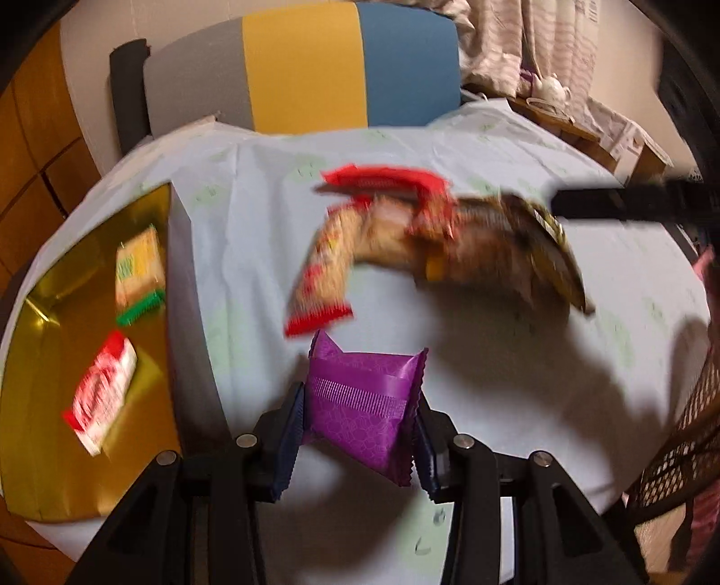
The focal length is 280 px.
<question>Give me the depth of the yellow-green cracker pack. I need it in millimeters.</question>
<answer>177 mm or so.</answer>
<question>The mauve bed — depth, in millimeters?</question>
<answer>I can't see the mauve bed here.</answer>
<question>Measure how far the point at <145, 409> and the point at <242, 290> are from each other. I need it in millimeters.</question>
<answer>About 113 mm, straight-line.</answer>
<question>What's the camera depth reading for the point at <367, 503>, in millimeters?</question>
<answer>116 mm, roughly.</answer>
